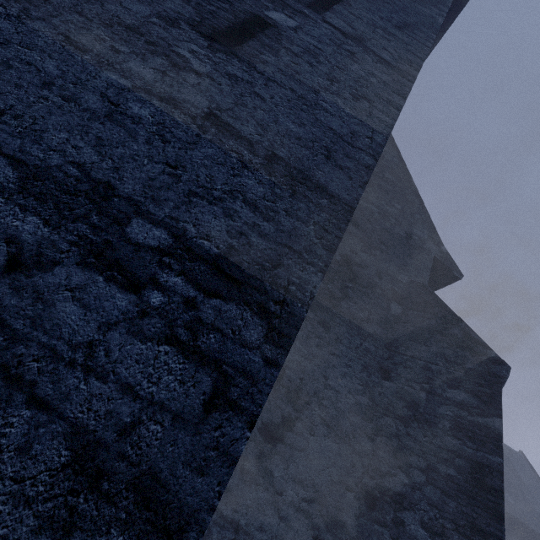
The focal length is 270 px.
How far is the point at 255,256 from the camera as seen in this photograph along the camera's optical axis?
1.49 m

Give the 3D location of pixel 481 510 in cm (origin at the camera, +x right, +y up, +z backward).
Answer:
(220, -251, -281)

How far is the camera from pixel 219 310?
1304 mm

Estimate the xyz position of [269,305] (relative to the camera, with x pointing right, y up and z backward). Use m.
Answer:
(0.00, -0.18, -1.39)

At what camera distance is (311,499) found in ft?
10.2

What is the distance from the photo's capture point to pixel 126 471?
37.8 inches

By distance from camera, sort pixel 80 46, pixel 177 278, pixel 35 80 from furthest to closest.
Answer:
pixel 80 46 → pixel 35 80 → pixel 177 278

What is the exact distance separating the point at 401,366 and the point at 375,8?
5092 millimetres

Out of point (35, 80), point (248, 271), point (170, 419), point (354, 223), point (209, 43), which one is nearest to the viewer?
point (170, 419)

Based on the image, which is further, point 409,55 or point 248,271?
point 409,55

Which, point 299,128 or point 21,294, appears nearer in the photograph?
point 21,294

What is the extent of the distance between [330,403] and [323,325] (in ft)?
3.54

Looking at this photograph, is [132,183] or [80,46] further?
[80,46]

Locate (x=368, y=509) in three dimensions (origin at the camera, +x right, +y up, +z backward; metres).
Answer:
(1.12, -2.73, -3.08)

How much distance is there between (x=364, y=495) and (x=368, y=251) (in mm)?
3605

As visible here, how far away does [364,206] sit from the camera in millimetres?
5586

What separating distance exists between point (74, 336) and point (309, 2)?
13.9 feet

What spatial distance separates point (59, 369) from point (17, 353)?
16 centimetres

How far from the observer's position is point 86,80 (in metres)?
1.70

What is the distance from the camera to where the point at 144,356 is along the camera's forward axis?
1.13 metres

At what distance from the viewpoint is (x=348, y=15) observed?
3.37 meters

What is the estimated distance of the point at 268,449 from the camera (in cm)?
323

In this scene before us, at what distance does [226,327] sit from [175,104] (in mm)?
1565
